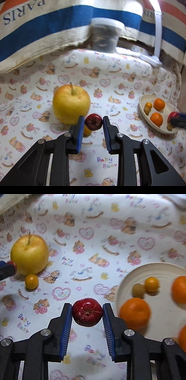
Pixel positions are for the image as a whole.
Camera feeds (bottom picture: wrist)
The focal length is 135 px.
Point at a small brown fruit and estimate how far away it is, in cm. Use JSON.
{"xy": [138, 290], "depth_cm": 21.0}
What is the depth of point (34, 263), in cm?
25.2
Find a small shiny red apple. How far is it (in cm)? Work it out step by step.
Pixel: (87, 312)
Edge pixels: (87, 297), (87, 327)
Apparent size = 327 - 297 = 30 px
Actual size ≈ 2.6 cm
Depth = focal length * actual size / apparent size = 135 * 2.6 / 30 = 11.7 cm
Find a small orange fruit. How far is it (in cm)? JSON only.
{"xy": [31, 281], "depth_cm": 24.7}
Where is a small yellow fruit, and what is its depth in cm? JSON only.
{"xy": [152, 284], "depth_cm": 21.0}
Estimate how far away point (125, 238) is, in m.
0.264
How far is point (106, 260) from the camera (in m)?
0.297
